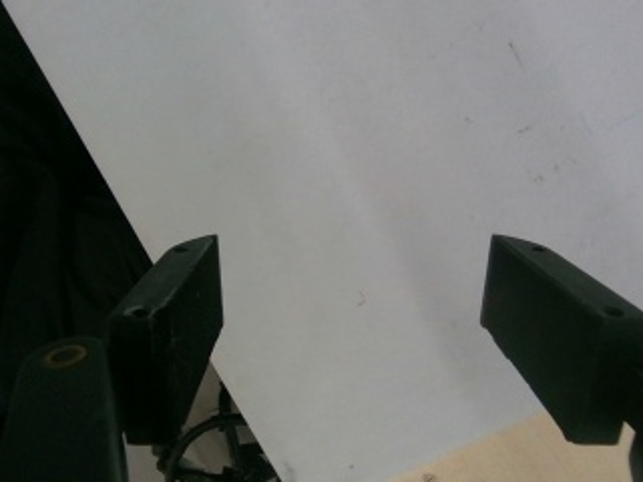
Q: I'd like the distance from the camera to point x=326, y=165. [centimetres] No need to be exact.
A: 25 centimetres
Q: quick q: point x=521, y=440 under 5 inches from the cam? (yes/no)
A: No
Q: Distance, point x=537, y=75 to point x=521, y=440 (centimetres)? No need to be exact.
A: 20 centimetres
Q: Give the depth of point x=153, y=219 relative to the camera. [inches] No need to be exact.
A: 10 inches
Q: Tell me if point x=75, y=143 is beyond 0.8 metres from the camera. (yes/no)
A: No
